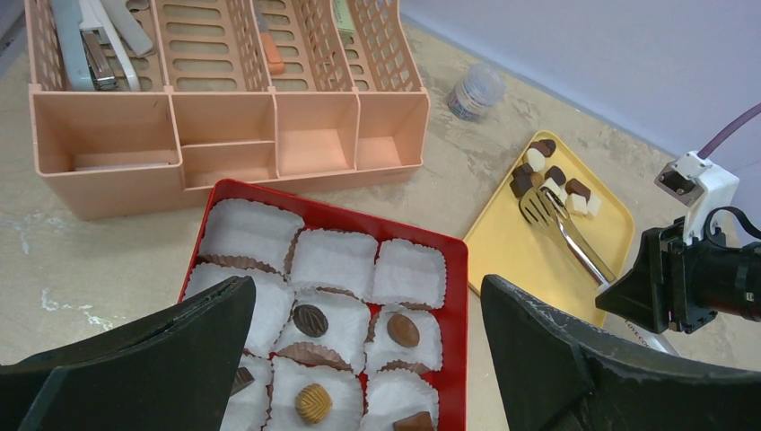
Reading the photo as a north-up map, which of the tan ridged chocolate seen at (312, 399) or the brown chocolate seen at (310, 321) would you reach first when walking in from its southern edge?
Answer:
the tan ridged chocolate
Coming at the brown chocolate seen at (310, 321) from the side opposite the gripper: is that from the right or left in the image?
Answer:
left
